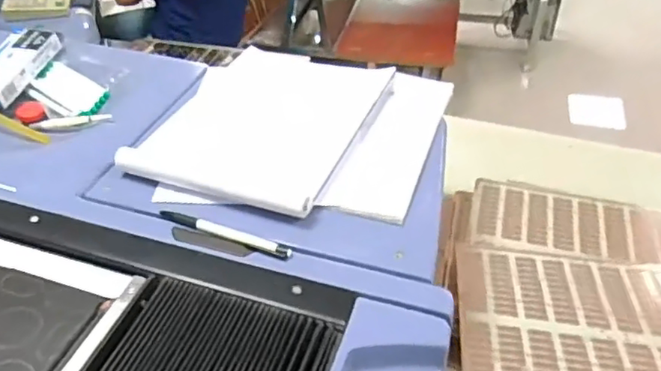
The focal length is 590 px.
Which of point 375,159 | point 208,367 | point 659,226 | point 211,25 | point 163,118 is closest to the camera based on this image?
point 208,367

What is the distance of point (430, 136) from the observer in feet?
2.205

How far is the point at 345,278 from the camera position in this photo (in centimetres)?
51.0

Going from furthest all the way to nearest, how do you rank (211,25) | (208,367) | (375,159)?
(211,25), (375,159), (208,367)

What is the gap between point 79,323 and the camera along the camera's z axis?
468 millimetres

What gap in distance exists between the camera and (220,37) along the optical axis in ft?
5.594

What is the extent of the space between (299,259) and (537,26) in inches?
92.27

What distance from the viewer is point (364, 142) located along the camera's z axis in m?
0.650

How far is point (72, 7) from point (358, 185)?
3.864ft

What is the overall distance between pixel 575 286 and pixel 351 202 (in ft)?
0.992

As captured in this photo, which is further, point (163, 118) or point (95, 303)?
point (163, 118)

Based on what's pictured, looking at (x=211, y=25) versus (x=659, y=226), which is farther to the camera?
(x=211, y=25)

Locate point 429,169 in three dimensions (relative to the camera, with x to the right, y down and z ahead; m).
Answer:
(0.100, -0.017, 0.626)

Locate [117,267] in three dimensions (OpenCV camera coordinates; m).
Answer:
(-0.192, 0.074, 0.512)

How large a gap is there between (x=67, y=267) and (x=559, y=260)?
0.561m

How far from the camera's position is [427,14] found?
2.262 metres

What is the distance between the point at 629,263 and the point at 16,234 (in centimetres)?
68.9

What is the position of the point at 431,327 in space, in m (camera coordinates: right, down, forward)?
(0.077, 0.110, 0.474)

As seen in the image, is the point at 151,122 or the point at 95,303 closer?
the point at 95,303

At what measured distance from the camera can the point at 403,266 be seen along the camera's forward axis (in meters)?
0.518

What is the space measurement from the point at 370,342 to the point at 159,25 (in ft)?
4.789

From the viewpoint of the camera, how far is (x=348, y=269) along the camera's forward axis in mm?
516

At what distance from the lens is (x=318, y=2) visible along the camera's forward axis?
2.099m
